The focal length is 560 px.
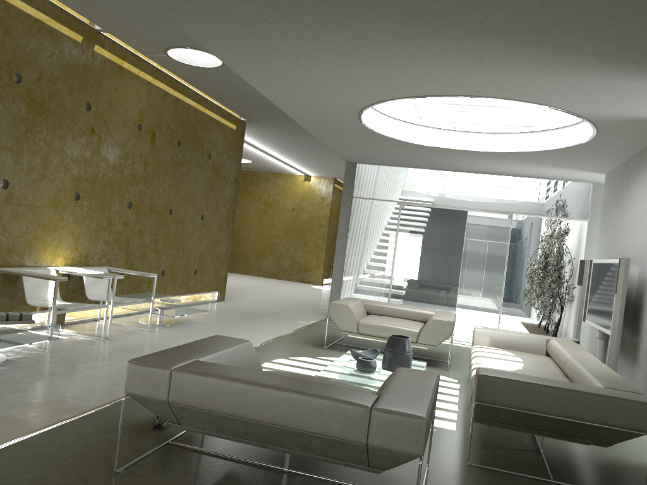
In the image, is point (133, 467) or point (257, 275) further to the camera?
point (257, 275)

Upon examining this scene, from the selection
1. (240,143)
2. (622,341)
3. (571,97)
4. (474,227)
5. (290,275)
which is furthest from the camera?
(290,275)

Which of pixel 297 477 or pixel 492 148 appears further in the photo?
pixel 492 148

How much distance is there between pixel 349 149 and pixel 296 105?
2408mm

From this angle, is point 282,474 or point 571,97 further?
point 571,97

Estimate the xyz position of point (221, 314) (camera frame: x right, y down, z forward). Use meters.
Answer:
(-1.55, 1.10, 8.53)

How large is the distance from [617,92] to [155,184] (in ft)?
18.6

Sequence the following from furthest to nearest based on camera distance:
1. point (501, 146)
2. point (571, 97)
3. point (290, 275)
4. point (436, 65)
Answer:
point (290, 275) → point (501, 146) → point (571, 97) → point (436, 65)

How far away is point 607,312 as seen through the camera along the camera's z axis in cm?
585

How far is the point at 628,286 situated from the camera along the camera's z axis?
19.8 feet

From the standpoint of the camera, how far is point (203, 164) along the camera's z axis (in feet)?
29.3

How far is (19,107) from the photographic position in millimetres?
5304

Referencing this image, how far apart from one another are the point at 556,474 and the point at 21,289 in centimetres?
503

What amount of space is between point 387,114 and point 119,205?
3.51 metres

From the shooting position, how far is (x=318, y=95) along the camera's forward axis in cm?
551

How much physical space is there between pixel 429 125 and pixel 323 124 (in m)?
1.46

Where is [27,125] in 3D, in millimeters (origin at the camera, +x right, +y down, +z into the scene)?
(-2862, -1127, 5418)

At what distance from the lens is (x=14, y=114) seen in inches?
207

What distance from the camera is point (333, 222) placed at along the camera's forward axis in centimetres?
1756

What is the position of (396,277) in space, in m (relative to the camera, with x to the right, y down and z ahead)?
(1.21, 0.58, 9.26)

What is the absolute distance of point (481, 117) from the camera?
6.65 metres

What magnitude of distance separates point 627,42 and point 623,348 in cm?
369

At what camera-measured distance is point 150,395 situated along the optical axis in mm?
2717
